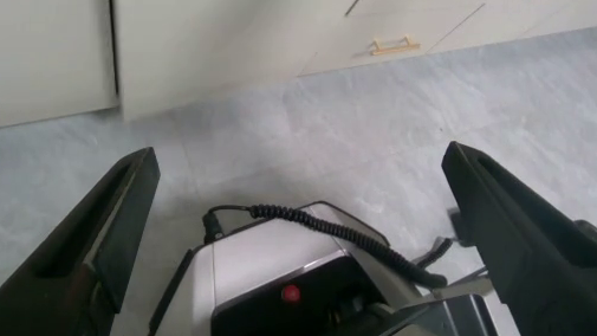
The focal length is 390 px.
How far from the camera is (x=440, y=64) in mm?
1283

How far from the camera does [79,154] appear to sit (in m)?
0.732

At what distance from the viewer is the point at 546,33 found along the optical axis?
1.342 meters

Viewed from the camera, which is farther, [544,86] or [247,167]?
[544,86]

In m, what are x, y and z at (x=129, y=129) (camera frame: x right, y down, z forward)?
(-0.354, -0.080, 0.785)

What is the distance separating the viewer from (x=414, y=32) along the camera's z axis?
0.906 metres

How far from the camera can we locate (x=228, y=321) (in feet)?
1.802

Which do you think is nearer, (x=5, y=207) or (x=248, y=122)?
(x=5, y=207)

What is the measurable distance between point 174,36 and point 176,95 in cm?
21.5

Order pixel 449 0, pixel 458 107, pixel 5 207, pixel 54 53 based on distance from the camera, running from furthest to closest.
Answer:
1. pixel 458 107
2. pixel 449 0
3. pixel 5 207
4. pixel 54 53

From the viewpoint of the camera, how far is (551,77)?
1.515 m

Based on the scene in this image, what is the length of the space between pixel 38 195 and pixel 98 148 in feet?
0.459

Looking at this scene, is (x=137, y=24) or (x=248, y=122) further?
(x=248, y=122)

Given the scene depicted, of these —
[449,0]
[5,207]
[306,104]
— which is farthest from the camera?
[306,104]

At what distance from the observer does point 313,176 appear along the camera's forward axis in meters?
0.955

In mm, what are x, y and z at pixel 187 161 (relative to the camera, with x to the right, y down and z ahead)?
(-243, -14, 826)

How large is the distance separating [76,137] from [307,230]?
493 millimetres

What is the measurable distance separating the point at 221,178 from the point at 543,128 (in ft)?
3.785

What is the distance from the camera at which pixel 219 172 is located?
0.852 metres

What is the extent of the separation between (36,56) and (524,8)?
1.132 m

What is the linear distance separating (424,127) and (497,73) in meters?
0.437

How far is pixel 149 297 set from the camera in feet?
2.362

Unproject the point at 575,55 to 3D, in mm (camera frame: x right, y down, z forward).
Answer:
(1134, -464, 1648)
